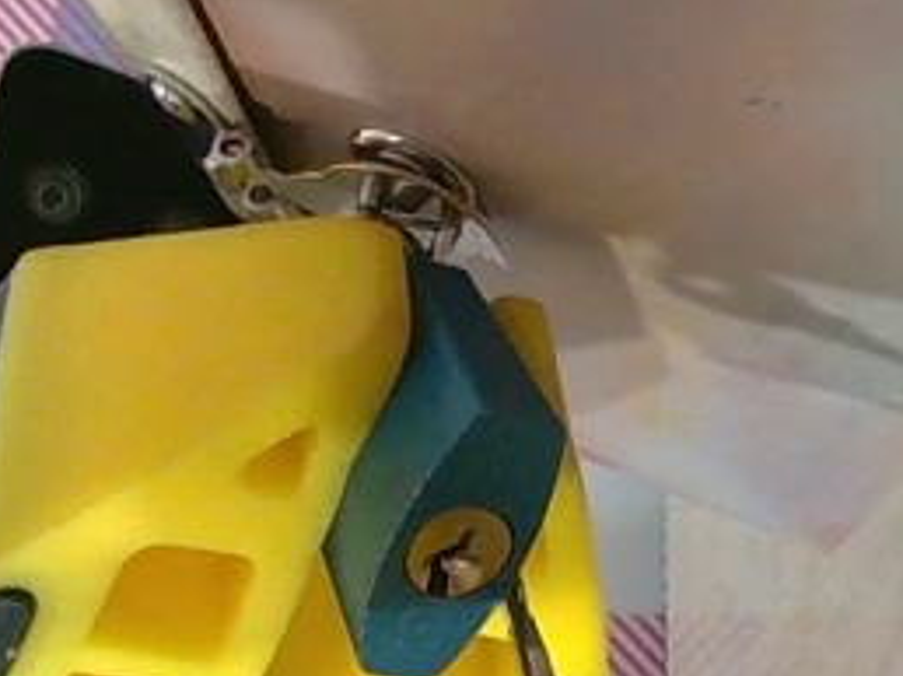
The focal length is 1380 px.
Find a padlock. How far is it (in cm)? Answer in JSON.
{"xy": [432, 467], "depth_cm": 9.7}
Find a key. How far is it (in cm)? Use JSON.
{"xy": [547, 670], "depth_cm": 11.7}
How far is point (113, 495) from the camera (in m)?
0.099
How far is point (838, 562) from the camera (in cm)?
40.9
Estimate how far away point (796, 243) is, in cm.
12.4
